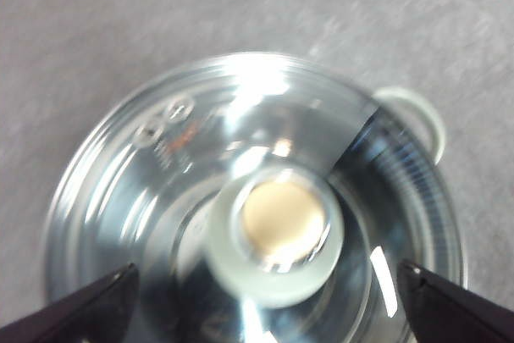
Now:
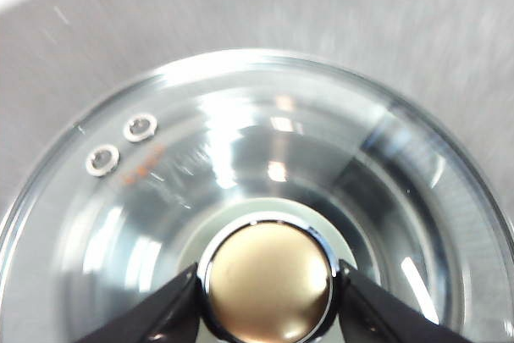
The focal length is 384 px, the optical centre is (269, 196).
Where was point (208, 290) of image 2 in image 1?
moved
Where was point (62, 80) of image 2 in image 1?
[46, 33]
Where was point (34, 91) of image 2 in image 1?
[15, 43]
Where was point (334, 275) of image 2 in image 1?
moved
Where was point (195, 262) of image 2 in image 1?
moved
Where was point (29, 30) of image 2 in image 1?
out of view
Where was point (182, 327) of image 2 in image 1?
on the gripper
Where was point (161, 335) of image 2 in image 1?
on the gripper
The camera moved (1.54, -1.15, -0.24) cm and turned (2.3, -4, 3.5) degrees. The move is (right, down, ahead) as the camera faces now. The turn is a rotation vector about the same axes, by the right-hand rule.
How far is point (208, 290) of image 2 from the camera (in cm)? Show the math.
Same point in image 1: it moved, so can't triangulate
Depth by eye ~ 11.0 cm
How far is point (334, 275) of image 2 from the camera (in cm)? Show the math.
Same point in image 1: it moved, so can't triangulate
Depth by eye ~ 11.1 cm
